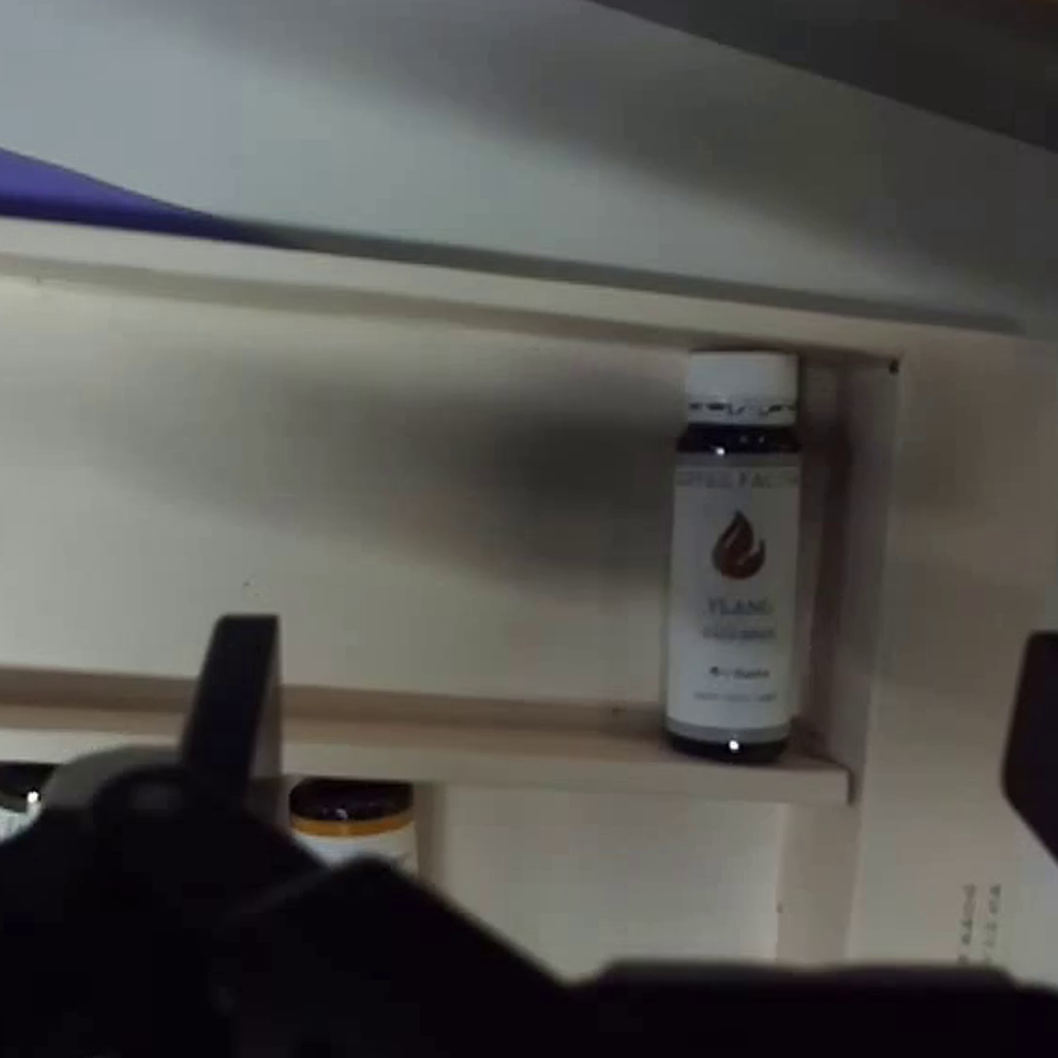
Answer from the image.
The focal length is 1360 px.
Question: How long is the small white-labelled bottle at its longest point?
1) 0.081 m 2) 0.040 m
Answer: 1) 0.081 m

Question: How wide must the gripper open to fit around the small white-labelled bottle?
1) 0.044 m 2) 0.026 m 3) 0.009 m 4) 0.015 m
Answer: 2) 0.026 m

